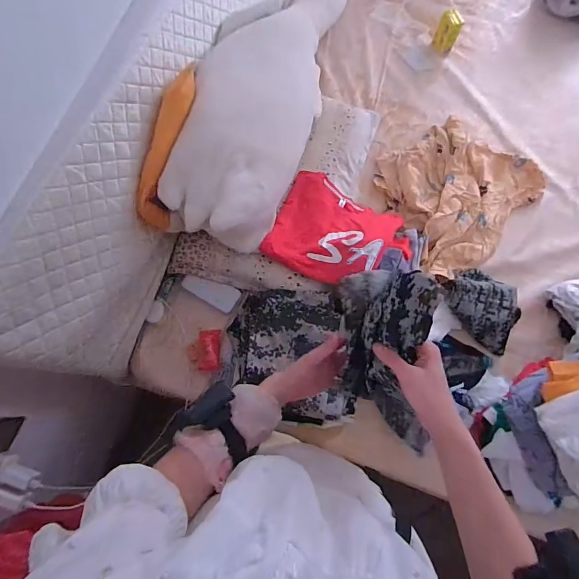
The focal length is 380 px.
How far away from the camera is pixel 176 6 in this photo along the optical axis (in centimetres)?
81.2

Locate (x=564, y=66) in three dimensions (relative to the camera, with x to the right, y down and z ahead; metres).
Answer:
(0.925, -0.749, 1.263)

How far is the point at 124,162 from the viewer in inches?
30.68

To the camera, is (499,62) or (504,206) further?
(499,62)

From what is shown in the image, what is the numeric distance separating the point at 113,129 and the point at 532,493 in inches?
45.69

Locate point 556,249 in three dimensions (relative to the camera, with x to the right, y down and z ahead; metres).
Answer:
(0.753, -0.115, 1.062)

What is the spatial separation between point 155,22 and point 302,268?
612mm

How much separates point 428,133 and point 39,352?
1153 mm

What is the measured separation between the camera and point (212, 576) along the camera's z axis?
0.961 ft

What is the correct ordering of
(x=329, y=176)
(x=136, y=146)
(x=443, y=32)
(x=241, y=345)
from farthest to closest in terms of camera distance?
(x=443, y=32) → (x=329, y=176) → (x=241, y=345) → (x=136, y=146)

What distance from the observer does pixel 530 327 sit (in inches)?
40.04

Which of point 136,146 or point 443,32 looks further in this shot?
point 443,32

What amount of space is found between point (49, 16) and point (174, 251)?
20.97 inches

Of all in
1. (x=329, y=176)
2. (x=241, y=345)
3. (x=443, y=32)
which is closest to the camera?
(x=241, y=345)

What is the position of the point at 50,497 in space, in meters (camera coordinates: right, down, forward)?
(-0.521, 0.453, 0.824)

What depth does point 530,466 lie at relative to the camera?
2.688 feet

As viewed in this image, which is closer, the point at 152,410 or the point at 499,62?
the point at 152,410

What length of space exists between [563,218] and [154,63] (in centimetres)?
114.2

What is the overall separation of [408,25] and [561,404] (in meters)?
1.252

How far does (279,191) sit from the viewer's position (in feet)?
2.904

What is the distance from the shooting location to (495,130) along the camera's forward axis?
46.51 inches

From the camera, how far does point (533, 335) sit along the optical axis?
1011 mm

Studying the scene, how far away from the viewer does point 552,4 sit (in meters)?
1.208
